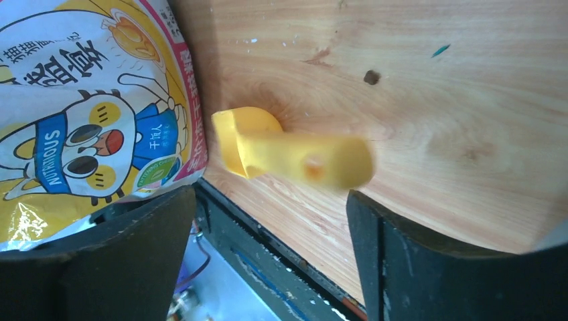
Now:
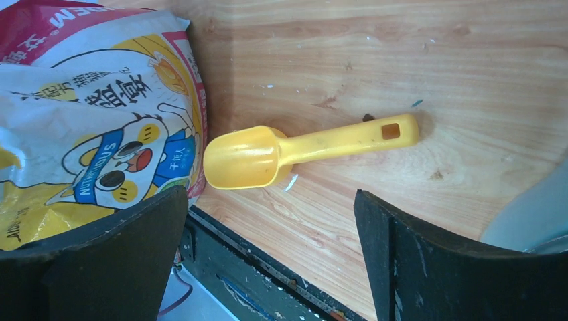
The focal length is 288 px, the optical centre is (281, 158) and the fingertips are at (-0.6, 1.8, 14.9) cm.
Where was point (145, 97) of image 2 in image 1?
[101, 69]
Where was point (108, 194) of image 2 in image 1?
[82, 181]
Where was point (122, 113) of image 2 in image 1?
[64, 92]
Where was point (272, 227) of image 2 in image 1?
[274, 206]
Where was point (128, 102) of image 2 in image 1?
[80, 77]
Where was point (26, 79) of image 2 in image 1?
out of view
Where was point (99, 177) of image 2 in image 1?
[64, 165]
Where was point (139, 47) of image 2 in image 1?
[91, 5]
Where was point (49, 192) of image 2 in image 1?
[0, 189]
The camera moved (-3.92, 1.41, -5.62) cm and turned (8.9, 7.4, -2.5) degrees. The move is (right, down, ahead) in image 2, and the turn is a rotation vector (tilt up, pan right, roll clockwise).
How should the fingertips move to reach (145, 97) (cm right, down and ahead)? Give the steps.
In image 1: (101, 69)
Lens distortion: small
With the camera's turn undone = (101, 69) rotated by (-8.9, -7.4, 2.5) degrees = (57, 101)
Disparity in x = 57 - 145 = -88 px
Pixels from centre = 57 - 281 = -224 px
Depth = (focal length * move right - pixels from centre * move ahead) / disparity = (288 * (-3.92) - (-224) * (-5.62)) / (-88) = (-1128.96 - 1258.88) / (-88) = -2387.84 / (-88) = 27.1 cm
Right of the camera = (x - centre x) * depth / focal length = (145 - 281) * 27.1 / 288 = -12.8 cm
Down from the camera = (y - centre y) * depth / focal length = (97 - 158) * 27.1 / 288 = -5.7 cm
Offset = (right, down, depth) - fingertips = (-12.8, -5.7, 27.1) - (-0.6, 1.8, 14.9) = (-12.2, -7.5, 12.2) cm
Between the fingers? no
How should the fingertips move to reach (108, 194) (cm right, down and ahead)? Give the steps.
In image 1: (82, 181)
Lens distortion: small
With the camera's turn undone = (82, 181) rotated by (-8.9, -7.4, 2.5) degrees = (13, 221)
Disparity in x = 13 - 108 = -95 px
Pixels from centre = 13 - 281 = -268 px
Depth = (focal length * move right - pixels from centre * move ahead) / disparity = (288 * (-3.92) - (-268) * (-5.62)) / (-95) = (-1128.96 - 1506.16) / (-95) = -2635.12 / (-95) = 27.7 cm
Right of the camera: about -16.8 cm
Down from the camera: about 3.5 cm
Offset = (right, down, depth) - fingertips = (-16.8, 3.5, 27.7) - (-0.6, 1.8, 14.9) = (-16.2, 1.7, 12.8) cm
Between the fingers? no
